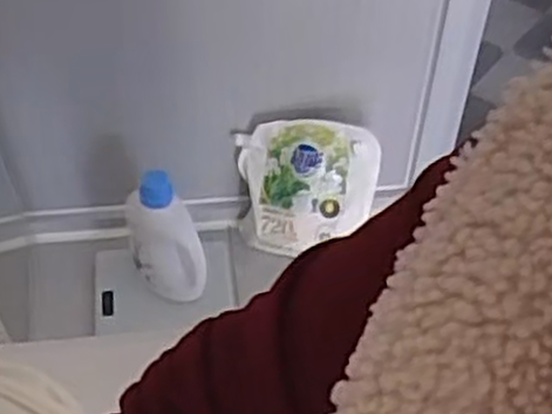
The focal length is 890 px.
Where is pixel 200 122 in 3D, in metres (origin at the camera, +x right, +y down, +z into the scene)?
(-0.152, -0.172, 1.820)

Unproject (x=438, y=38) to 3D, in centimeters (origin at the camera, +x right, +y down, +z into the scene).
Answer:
(32.0, -33.2, 173.6)

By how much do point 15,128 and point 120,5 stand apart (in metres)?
0.347

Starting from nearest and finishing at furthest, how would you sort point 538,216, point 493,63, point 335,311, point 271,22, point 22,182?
1. point 538,216
2. point 335,311
3. point 271,22
4. point 22,182
5. point 493,63

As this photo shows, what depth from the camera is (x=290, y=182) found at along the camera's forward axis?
1810 mm

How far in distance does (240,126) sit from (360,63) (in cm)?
27.6

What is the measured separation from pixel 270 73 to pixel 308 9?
0.164 m

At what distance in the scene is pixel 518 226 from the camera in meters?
0.251

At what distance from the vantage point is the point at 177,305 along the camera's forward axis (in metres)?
1.795

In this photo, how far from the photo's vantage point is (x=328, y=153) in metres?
1.763

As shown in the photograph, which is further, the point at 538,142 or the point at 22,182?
the point at 22,182

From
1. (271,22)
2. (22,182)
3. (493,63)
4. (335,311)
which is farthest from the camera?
(493,63)

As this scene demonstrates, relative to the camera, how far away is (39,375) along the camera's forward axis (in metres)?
0.621

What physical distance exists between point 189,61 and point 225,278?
1.542 ft

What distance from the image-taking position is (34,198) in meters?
1.863

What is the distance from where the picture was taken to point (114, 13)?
161.3 centimetres

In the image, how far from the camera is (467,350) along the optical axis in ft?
0.841

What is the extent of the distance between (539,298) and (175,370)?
19.0 cm

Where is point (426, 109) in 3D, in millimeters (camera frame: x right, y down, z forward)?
(317, -206, 1877)

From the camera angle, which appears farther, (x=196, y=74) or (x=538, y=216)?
(x=196, y=74)

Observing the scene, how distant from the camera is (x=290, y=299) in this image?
0.359 metres

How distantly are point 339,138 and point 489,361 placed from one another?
4.921 feet

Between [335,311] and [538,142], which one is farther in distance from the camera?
[335,311]
